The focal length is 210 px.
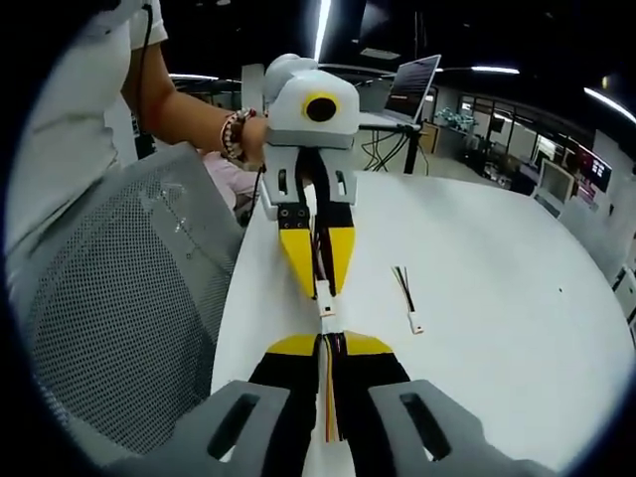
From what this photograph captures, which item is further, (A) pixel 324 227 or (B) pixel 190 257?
(B) pixel 190 257

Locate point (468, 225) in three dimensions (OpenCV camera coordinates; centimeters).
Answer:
(30.5, -3.5, 37.3)

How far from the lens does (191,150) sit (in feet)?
0.75

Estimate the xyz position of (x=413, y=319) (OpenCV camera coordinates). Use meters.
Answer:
(0.097, 0.086, 0.206)

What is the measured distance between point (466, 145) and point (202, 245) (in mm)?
5689

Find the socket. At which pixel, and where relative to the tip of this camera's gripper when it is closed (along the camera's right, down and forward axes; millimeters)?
(324, 312), offset (-12, -9, 3)

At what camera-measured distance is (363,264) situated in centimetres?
27.4

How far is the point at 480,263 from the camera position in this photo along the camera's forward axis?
0.28m

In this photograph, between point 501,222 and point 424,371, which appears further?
point 501,222

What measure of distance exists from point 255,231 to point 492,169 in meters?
5.13

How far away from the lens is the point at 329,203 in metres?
0.16

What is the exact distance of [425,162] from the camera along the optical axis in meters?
3.50

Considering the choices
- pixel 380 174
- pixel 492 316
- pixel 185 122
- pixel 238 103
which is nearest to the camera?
pixel 492 316

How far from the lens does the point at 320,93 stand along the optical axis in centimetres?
12.4

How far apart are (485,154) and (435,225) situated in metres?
5.05

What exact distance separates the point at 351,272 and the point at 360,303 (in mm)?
48

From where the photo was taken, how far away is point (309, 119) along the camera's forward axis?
0.466 ft

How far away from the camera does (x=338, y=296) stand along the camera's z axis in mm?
232
